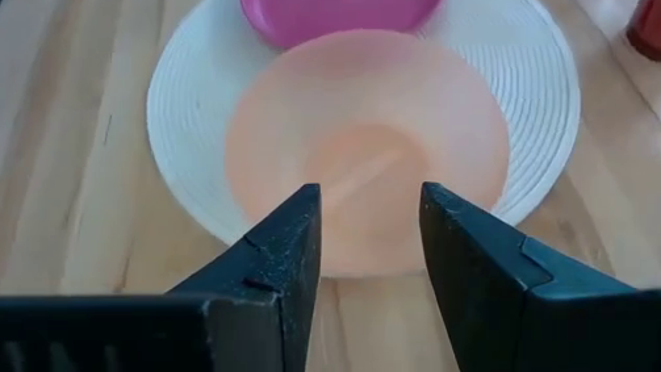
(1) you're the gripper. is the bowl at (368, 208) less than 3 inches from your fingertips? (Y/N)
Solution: N
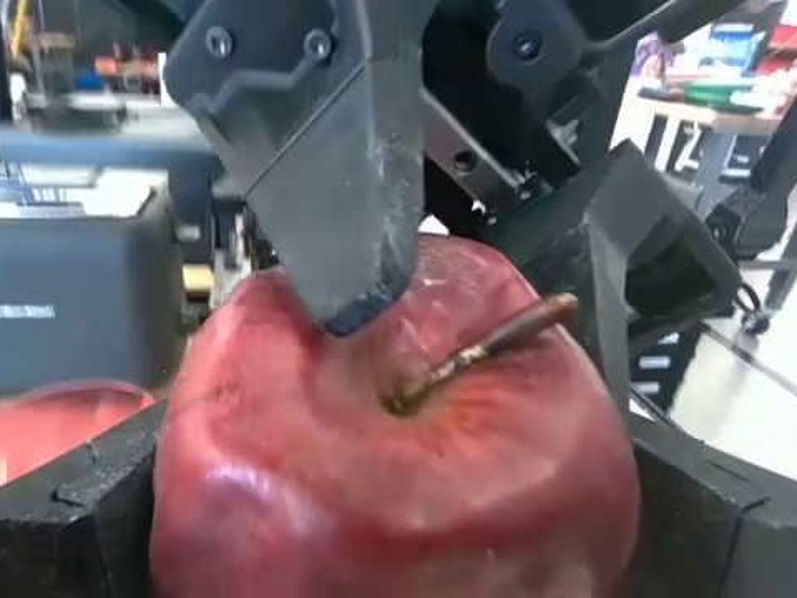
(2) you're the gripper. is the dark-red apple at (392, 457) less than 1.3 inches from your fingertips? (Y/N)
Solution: N
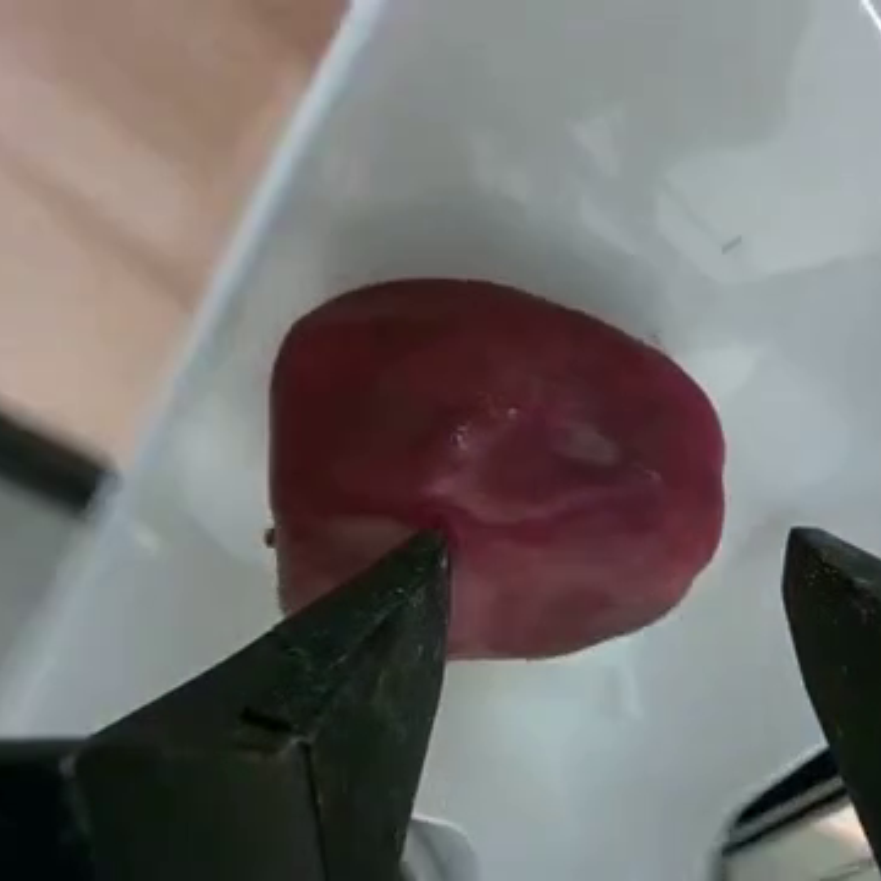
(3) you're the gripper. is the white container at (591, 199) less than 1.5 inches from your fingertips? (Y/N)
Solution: N
